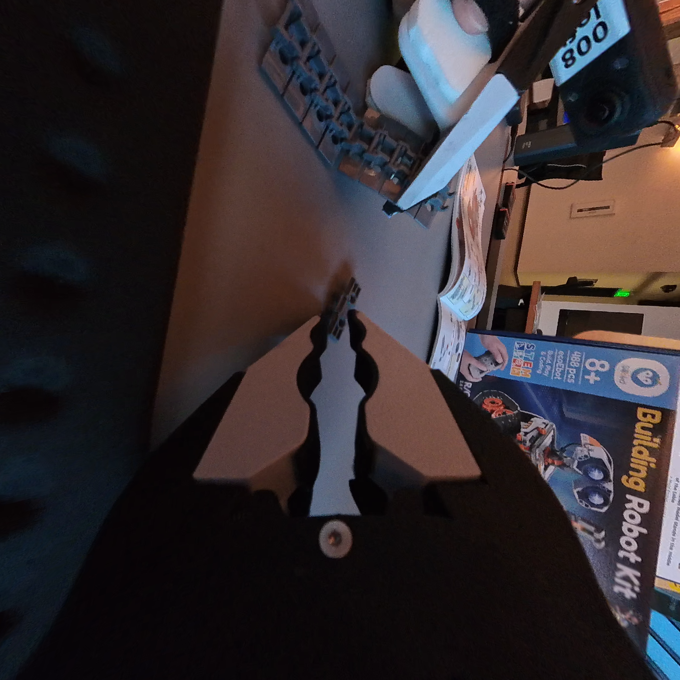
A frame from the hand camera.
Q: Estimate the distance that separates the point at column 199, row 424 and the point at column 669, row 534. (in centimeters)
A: about 62.7 centimeters
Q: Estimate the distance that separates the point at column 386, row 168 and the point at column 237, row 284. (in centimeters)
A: about 9.6 centimeters
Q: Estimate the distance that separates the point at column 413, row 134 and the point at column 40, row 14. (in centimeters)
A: about 14.8 centimeters
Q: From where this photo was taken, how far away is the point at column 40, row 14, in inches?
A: about 1.9 inches
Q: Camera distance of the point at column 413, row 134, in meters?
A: about 0.153 meters
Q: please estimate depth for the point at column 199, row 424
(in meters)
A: about 0.077 meters
